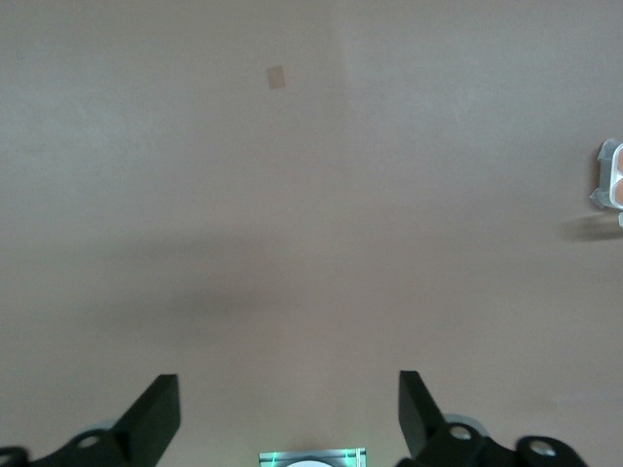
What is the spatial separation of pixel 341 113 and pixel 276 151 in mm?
110

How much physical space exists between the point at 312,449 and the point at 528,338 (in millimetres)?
420

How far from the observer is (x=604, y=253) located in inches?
23.47

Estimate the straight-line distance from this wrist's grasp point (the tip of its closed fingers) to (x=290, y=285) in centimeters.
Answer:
44.5

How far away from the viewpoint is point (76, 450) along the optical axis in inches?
3.94

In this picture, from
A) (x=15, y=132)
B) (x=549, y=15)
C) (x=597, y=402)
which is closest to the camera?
(x=549, y=15)

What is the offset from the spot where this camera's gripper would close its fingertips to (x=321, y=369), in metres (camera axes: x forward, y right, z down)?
(0.475, 0.023, 0.161)

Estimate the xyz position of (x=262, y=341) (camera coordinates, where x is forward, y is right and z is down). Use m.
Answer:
(0.628, -0.087, 0.172)

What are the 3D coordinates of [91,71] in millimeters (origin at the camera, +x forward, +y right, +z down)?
(542, -324, -241)

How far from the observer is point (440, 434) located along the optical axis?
0.105 meters

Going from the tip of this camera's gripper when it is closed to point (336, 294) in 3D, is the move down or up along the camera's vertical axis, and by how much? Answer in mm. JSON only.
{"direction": "down", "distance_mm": 29}

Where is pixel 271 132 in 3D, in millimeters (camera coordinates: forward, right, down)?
(559, -64, -156)

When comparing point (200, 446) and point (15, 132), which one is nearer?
point (15, 132)

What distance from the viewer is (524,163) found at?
567 mm

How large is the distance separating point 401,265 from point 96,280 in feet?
1.616

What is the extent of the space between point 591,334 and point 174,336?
0.696 metres

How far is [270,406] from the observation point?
65.4 centimetres

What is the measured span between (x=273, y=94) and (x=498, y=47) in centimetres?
33.0

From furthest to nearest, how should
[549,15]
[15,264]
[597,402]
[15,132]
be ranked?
1. [597,402]
2. [15,264]
3. [15,132]
4. [549,15]

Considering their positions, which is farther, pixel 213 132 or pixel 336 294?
pixel 336 294

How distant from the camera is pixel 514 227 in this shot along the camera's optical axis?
587mm

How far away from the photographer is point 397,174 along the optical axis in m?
0.571

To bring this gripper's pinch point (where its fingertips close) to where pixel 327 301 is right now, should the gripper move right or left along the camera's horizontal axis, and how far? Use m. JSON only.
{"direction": "right", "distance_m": 0.031}

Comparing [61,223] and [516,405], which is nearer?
[61,223]

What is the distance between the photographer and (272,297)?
0.612 metres

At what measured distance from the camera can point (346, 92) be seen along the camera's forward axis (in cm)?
54.7

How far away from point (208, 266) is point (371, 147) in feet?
1.029
